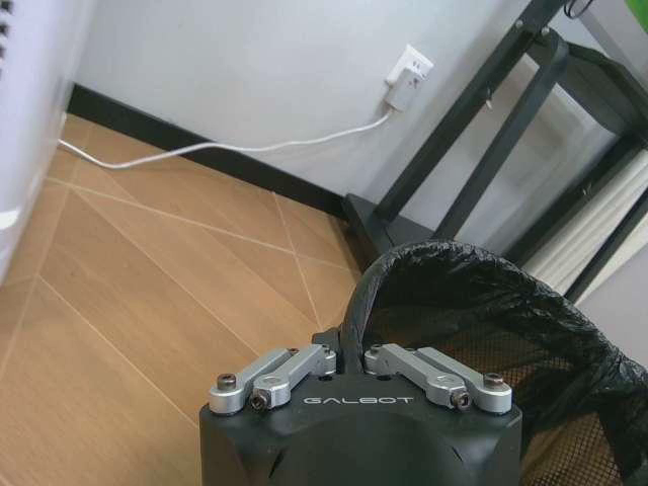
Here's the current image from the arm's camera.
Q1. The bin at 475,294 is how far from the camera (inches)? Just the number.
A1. 10.8

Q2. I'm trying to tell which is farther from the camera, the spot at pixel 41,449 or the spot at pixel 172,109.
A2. spot at pixel 172,109

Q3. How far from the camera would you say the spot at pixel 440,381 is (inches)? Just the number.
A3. 5.2

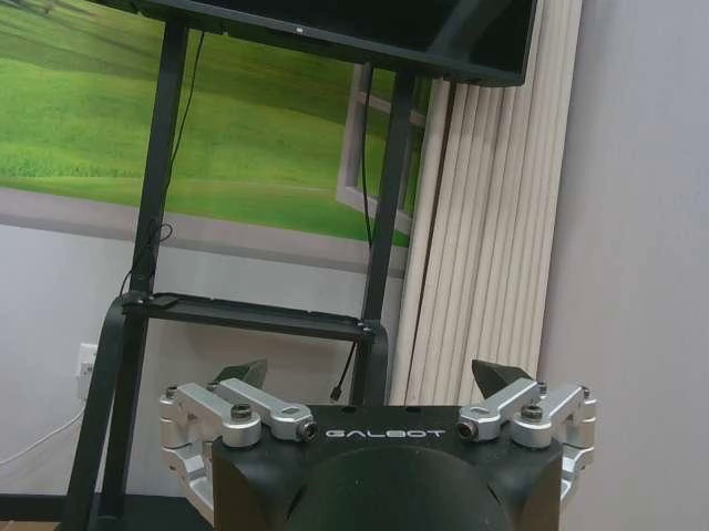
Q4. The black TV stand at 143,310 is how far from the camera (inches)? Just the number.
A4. 30.8

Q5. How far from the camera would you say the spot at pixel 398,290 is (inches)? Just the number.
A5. 46.2

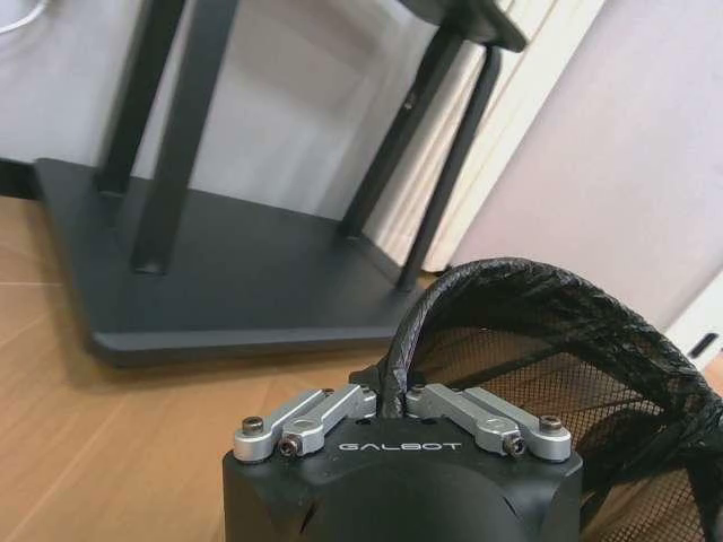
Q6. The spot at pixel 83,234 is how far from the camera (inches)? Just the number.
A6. 21.9

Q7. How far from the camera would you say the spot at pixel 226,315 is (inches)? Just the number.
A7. 22.2

